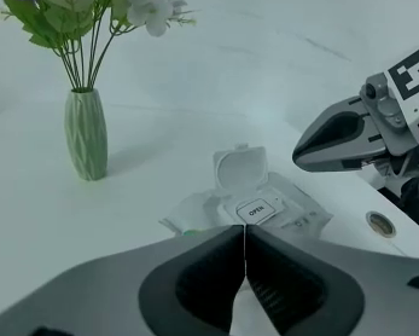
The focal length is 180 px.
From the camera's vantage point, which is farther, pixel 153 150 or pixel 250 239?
pixel 153 150

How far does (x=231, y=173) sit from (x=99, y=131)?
0.610 ft

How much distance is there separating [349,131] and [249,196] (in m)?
0.15

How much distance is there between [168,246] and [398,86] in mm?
227

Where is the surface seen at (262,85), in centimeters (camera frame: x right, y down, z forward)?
(18.1, -29.1, 57.7)

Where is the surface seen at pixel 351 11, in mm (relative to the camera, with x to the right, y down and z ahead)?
(560, -637, 436)

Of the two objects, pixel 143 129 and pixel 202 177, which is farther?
pixel 143 129

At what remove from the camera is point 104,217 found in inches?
9.06

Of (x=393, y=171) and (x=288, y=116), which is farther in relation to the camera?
(x=288, y=116)

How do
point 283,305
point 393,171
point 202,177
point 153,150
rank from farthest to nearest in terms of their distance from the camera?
1. point 153,150
2. point 202,177
3. point 393,171
4. point 283,305

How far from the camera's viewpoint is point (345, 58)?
571 mm

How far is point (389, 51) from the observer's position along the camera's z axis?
1.898ft

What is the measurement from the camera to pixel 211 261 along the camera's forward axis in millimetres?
83

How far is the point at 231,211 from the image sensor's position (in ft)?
0.68

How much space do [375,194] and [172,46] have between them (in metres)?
0.67

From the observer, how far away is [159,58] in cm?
45.9

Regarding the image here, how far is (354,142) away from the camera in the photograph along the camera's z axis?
154mm

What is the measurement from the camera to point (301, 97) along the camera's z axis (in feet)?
2.11

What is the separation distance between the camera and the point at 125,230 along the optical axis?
0.727 feet

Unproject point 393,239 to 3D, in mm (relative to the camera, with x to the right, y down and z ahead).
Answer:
(323, 148, 228)

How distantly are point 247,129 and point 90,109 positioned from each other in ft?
1.38

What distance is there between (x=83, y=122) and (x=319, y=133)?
296 mm

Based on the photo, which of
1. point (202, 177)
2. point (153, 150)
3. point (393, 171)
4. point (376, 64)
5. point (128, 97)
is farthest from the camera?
point (376, 64)
